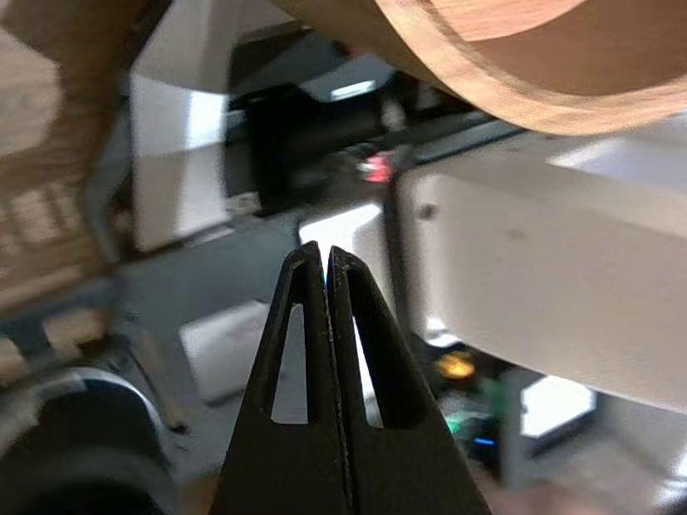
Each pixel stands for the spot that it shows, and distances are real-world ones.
### Distance between pixel (12, 394) and pixel (186, 175) please
About 0.338 meters.

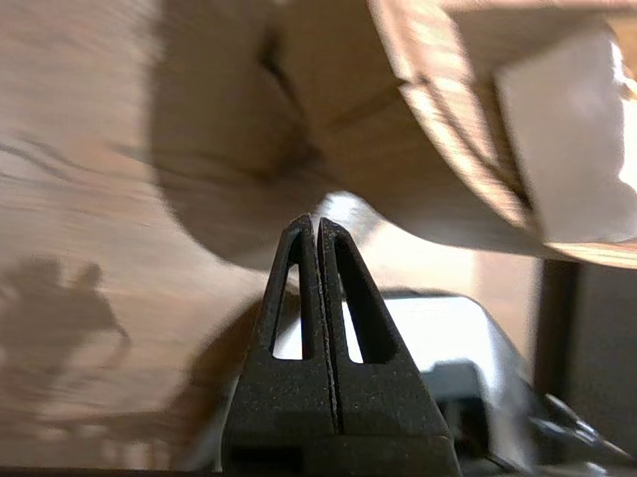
### Distance between pixel (106, 85) and pixel (53, 103) please
About 0.105 meters.

